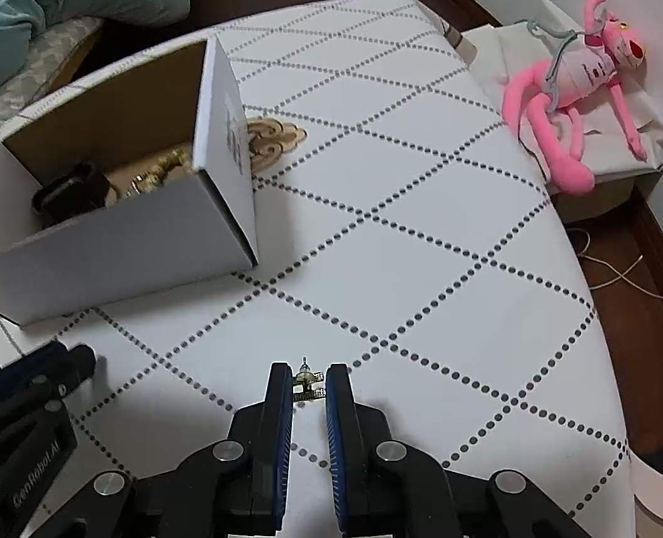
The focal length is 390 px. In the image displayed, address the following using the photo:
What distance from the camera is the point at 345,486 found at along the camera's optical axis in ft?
0.22

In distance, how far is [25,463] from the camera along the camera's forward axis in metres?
0.07

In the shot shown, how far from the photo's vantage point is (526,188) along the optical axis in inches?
7.51

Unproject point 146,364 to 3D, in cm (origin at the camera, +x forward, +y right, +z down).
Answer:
(17.2, -9.1, 4.7)

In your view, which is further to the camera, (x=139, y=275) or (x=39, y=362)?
(x=139, y=275)

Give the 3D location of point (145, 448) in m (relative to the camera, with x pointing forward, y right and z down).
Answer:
(0.151, -0.085, 0.084)

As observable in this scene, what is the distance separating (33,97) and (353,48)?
0.57 metres

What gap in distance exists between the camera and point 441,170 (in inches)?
8.05

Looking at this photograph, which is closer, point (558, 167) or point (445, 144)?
point (445, 144)

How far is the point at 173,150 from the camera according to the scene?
0.24 meters

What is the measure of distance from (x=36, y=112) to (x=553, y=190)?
693 mm

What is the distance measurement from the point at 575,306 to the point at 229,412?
16.5 cm

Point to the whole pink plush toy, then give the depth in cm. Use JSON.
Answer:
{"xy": [577, 100], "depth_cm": 55.0}

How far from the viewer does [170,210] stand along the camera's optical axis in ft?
0.47

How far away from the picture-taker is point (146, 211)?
13.9 cm

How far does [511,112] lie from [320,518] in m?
0.61

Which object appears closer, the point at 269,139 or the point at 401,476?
the point at 401,476

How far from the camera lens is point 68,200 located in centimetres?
20.1
